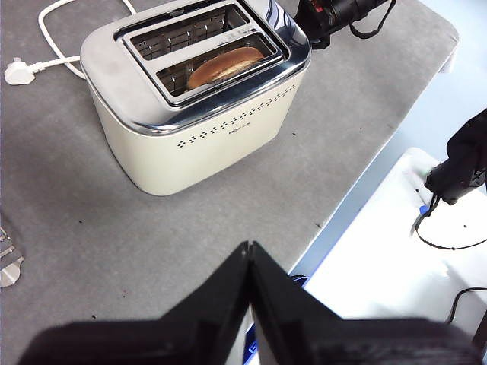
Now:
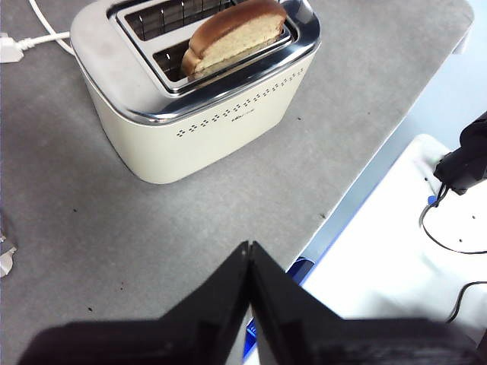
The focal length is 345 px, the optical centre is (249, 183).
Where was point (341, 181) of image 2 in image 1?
[335, 192]
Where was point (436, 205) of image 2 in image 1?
[429, 214]
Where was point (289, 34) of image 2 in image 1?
[281, 53]
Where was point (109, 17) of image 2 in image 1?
[116, 40]
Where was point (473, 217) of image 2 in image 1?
[465, 226]
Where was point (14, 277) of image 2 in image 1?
[20, 286]
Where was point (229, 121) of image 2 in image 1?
[226, 133]
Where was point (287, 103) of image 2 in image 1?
[281, 118]
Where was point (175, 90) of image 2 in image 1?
[176, 104]
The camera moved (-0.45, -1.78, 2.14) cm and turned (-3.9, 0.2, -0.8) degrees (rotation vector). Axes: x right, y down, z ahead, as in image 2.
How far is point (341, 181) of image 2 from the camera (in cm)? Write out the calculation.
Match in image 1: (335, 192)
Lens distortion: small
Without the rotation = (335, 192) rotated by (3.9, -0.2, 0.8) degrees = (334, 170)
Disparity in y = 170 - 181 = -11 px
Pixels from centre = 170 - 183 = -13 px
Depth = (focal length * move down - pixels from centre * move ahead) / disparity = (345 * (-1.78) - (-13) * 2.14) / (-11) = (-614.1 - (-27.82)) / (-11) = -586.28 / (-11) = 53.3 cm
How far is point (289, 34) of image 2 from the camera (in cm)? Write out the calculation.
Match in image 1: (281, 53)
Lens distortion: small
Without the rotation = (281, 53) rotated by (3.9, -0.2, 0.8) degrees = (283, 26)
Disparity in y = 26 - 34 = -8 px, too small to triangulate
Depth ≈ 36.9 cm
